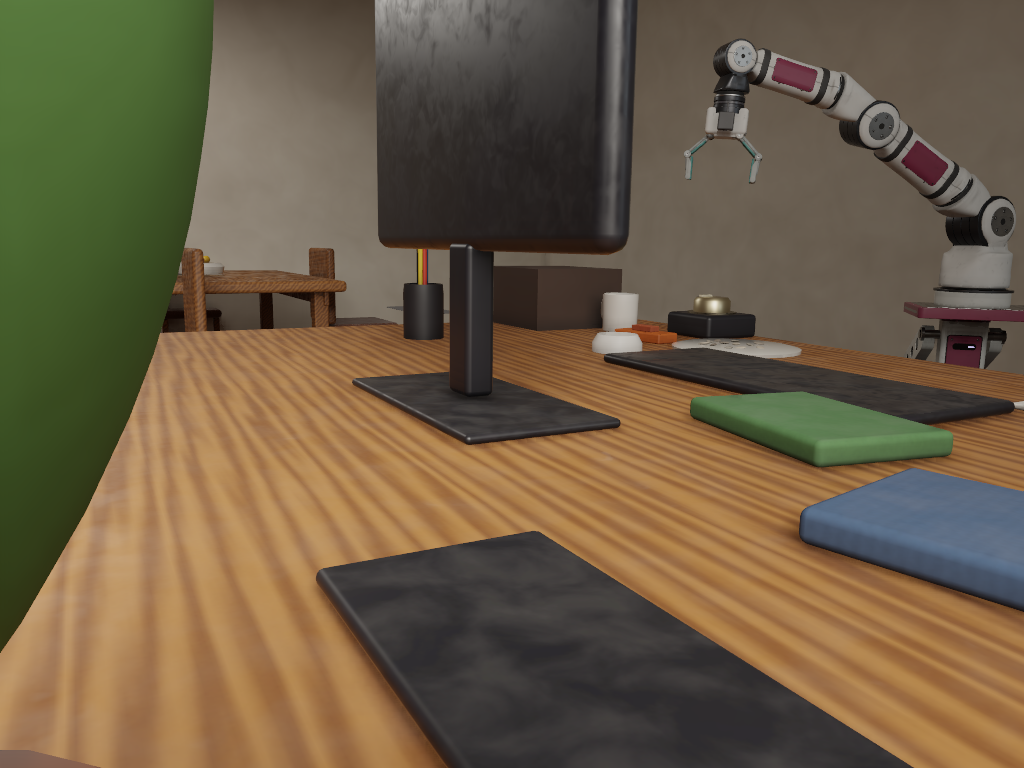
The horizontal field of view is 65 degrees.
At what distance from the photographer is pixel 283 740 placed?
341mm

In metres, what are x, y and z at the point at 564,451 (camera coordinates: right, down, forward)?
(0.054, 0.069, 0.824)

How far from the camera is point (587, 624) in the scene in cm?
42.3

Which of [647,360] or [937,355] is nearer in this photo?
[647,360]

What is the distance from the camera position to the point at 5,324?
2.6 cm

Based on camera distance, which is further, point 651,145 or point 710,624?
point 651,145

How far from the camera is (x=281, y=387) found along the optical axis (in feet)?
3.81

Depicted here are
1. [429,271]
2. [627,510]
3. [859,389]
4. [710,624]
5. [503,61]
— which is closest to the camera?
[710,624]

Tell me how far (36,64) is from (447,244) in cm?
104.1

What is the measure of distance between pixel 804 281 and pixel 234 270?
377.4 cm

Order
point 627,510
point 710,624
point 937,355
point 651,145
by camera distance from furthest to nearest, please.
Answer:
point 651,145, point 937,355, point 627,510, point 710,624

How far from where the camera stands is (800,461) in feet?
2.62

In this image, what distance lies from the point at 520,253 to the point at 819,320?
3089 millimetres

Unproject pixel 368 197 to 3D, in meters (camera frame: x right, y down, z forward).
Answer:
(-1.129, -1.467, 6.315)

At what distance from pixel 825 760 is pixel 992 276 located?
72.91 inches

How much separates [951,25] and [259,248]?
4.58m

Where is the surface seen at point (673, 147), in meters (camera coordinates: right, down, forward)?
(1.116, -1.634, 5.547)

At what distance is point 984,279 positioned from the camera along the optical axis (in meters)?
1.84

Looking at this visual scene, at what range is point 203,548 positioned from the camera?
55.2 cm

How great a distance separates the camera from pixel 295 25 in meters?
5.86

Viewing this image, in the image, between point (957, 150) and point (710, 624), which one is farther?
point (957, 150)

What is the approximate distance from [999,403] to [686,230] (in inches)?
181.95

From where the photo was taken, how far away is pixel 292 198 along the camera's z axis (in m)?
6.04
